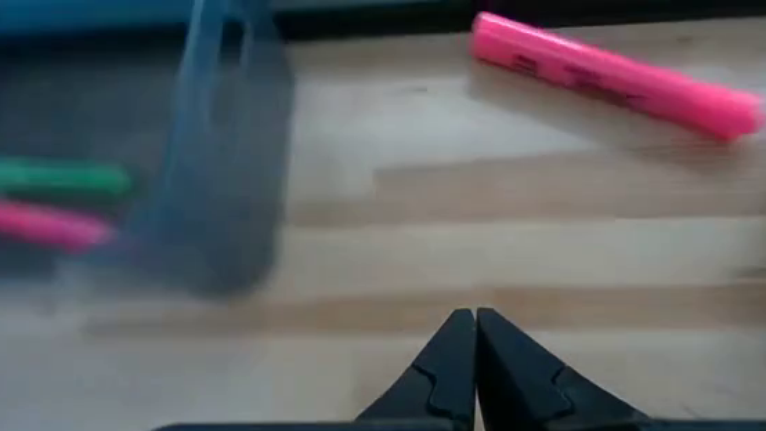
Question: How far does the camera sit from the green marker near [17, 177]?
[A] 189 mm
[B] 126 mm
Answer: A

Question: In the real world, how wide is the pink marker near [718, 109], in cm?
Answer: 1.8 cm.

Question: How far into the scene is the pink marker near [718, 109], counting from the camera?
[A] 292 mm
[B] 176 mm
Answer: B

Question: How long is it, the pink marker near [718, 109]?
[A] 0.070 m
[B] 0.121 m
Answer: B

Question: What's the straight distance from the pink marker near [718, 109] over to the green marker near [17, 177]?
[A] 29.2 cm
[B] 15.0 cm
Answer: A

